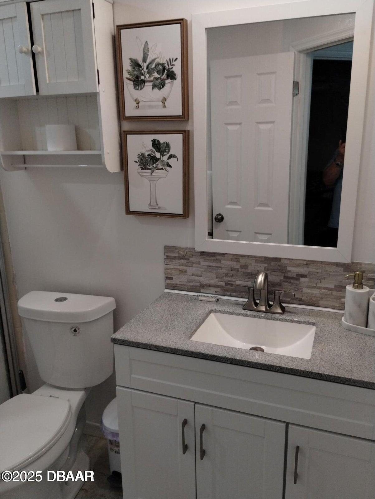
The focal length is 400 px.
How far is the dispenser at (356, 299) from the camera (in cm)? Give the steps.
Edge pixels: (359, 270), (356, 326)
Physical size ≈ 19.8 cm
Size in the image = √((359 - 356)² + (326 - 270)²) = 56 px
Distance = focal length × physical size / size in the image = 400 × 19.8 / 56 = 141.4 cm
